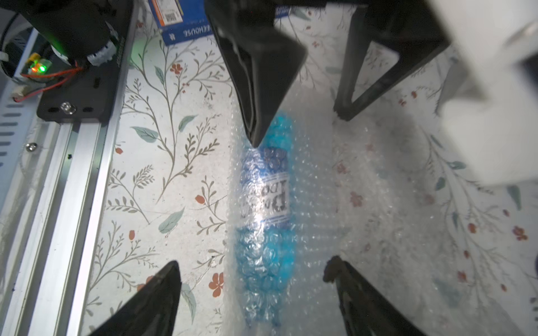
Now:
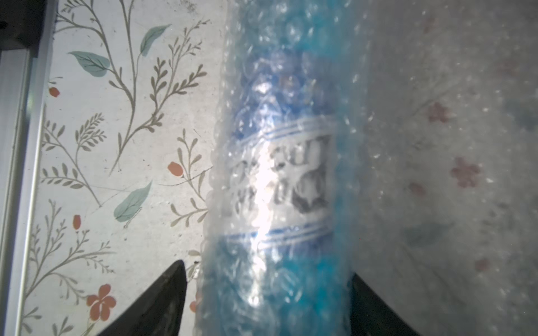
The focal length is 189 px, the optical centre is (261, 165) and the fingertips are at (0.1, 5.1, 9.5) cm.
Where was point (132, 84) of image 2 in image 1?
[173, 148]
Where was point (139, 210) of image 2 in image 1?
[176, 225]
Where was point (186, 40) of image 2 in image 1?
[207, 124]
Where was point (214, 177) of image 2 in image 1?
[230, 202]
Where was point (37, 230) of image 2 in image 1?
[101, 241]
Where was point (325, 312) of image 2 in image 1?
[292, 251]
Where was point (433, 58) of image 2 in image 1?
[337, 141]
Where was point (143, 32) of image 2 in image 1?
[180, 118]
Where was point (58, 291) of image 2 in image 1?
[116, 283]
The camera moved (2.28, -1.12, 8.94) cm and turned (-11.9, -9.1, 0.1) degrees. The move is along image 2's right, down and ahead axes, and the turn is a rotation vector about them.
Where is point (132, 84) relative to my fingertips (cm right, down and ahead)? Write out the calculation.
Match in image 1: (173, 148)
Lens distortion: small
Corrected for the turn = (173, 148) rotated by (11.9, 9.1, -0.1) degrees = (205, 109)
Shift in x = 205 − 132 = 73 px
Pixels from centre = 205 − 261 = -56 px
Depth = (focal length × move right − pixels from centre × move ahead) ÷ shift = (189 × 2.28 − (-56) × 8.94) ÷ 73 = (430.92 − (-500.64)) ÷ 73 = 931.56 ÷ 73 = 12.8 cm
Right of the camera ≈ -8.7 cm
Down from the camera ≈ -5.1 cm
From the fingertips = (right, down, depth) − fingertips = (-8.7, -5.1, 12.8) − (0.1, 5.1, 9.5) = (-8.8, -10.2, 3.3) cm
Between the fingers? no
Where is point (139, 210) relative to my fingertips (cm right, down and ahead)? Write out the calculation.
Match in image 1: (176, 225)
Lens distortion: small
Corrected for the turn = (176, 225) rotated by (11.9, 9.1, -0.1) degrees = (213, 182)
Shift in x = 213 − 139 = 74 px
Pixels from centre = 213 − 261 = -48 px
Depth = (focal length × move right − pixels from centre × move ahead) ÷ shift = (189 × 2.28 − (-48) × 8.94) ÷ 74 = (430.92 − (-429.12)) ÷ 74 = 860.04 ÷ 74 = 11.6 cm
Right of the camera ≈ -7.4 cm
Down from the camera ≈ 2.6 cm
From the fingertips = (right, down, depth) − fingertips = (-7.4, 2.6, 11.6) − (0.1, 5.1, 9.5) = (-7.5, -2.5, 2.1) cm
Between the fingers? no
